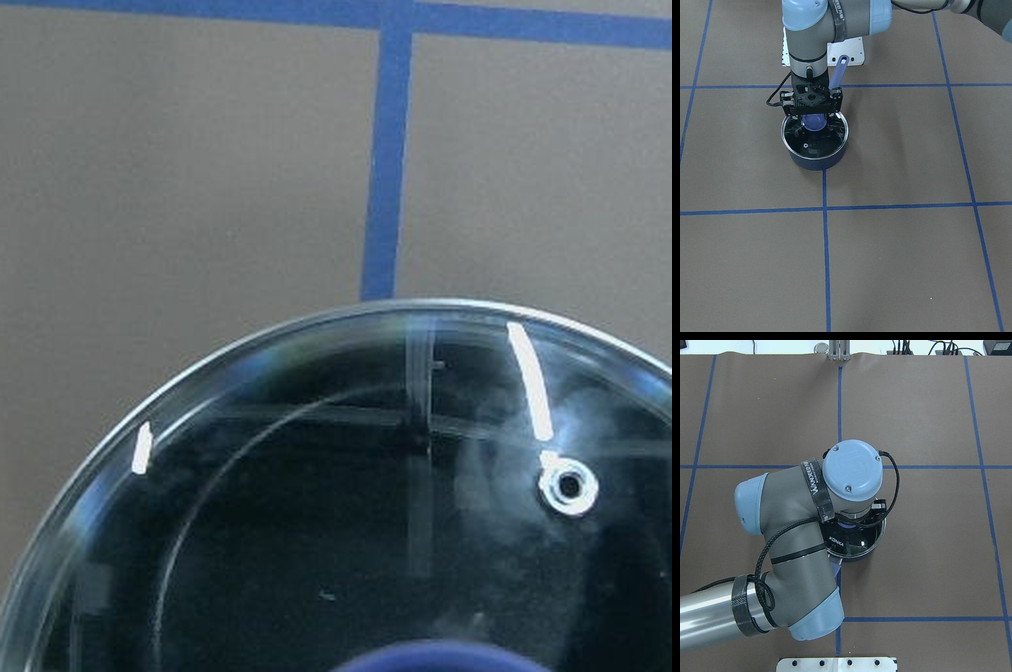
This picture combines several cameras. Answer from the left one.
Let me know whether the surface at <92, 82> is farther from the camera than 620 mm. no
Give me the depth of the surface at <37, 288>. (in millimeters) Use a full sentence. The estimated depth of the surface at <37, 288> from the camera is 279 mm.
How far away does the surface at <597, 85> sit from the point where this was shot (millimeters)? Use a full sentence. The camera sees the surface at <597, 85> at a depth of 273 mm.
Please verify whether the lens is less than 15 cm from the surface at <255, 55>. no
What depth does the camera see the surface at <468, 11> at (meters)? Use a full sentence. The z-distance from the camera to the surface at <468, 11> is 0.278 m.
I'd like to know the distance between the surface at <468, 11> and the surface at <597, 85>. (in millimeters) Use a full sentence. Going straight from the surface at <468, 11> to the surface at <597, 85> covers 46 mm.
